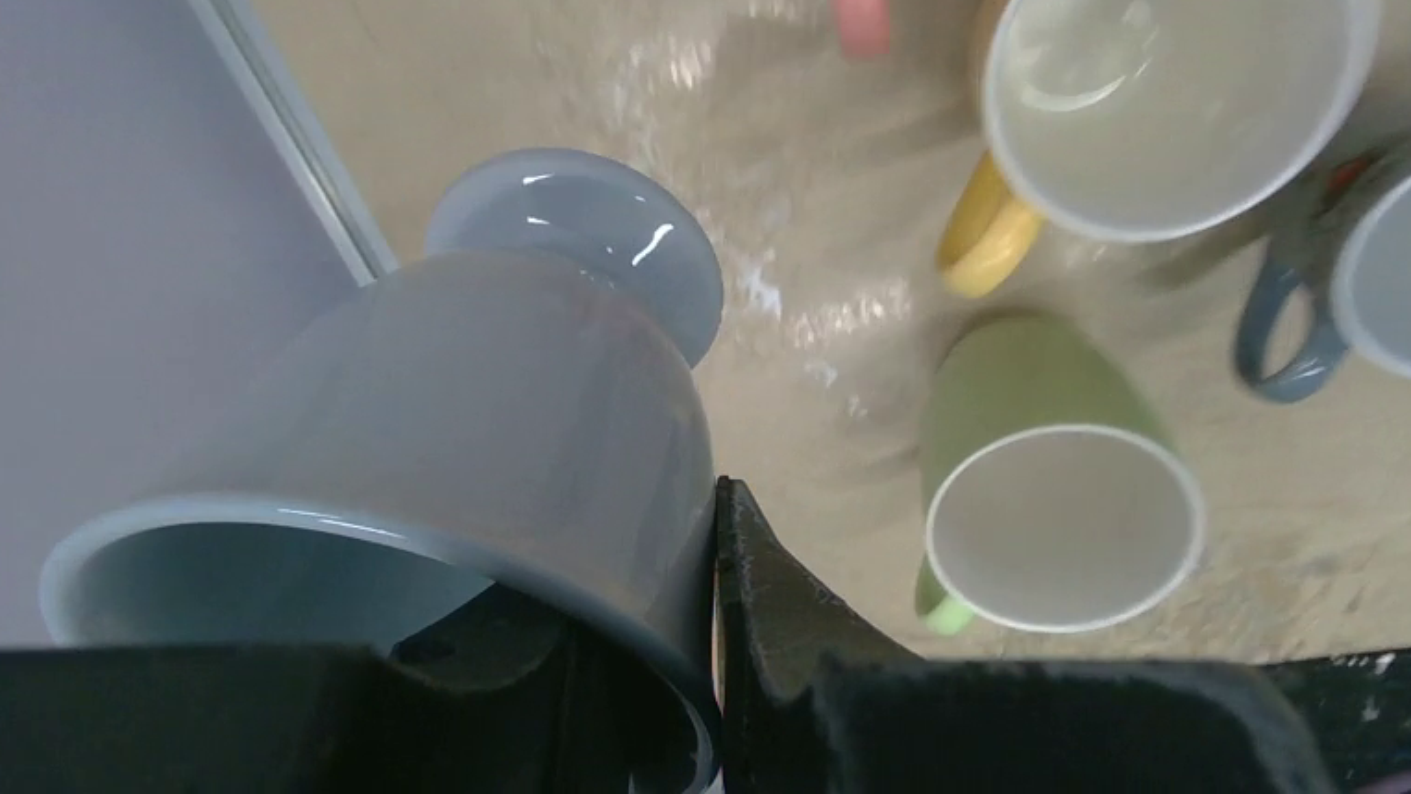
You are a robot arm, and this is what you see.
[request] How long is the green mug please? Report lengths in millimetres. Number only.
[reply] 113
